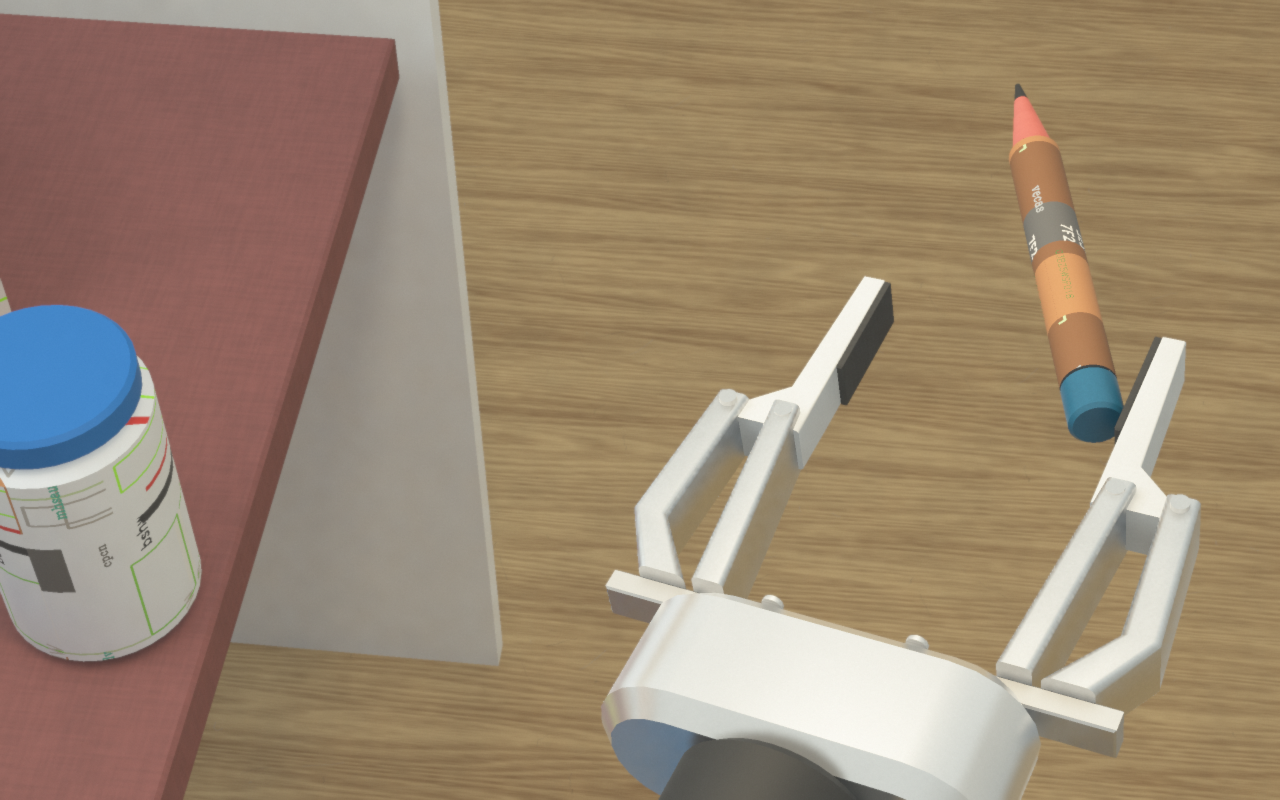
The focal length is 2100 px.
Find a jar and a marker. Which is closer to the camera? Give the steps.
Jar: pixel (87, 490), depth ≈ 77.0 cm
Marker: pixel (1063, 280), depth ≈ 53.7 cm
Comparison: 53.7 < 77.0
Closer: marker
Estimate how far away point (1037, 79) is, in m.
2.09
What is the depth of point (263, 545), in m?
1.54
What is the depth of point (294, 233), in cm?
101.7
